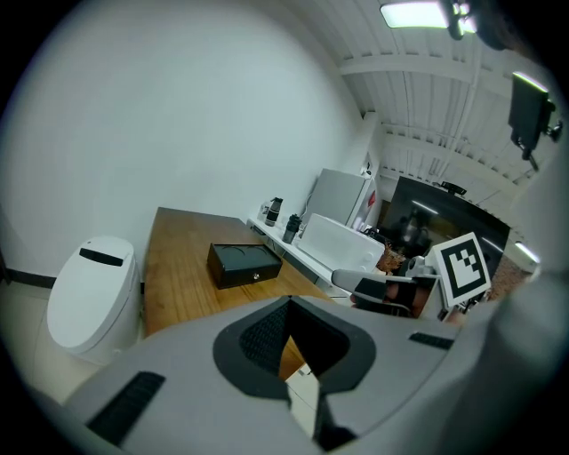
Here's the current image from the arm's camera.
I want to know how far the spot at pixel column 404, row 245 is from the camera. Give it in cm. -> ~97.2 cm
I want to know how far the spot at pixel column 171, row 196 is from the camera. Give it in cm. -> ~67.1 cm
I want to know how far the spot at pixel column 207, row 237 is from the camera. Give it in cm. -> ~59.5 cm
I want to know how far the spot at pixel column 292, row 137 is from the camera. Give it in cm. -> ~104.5 cm
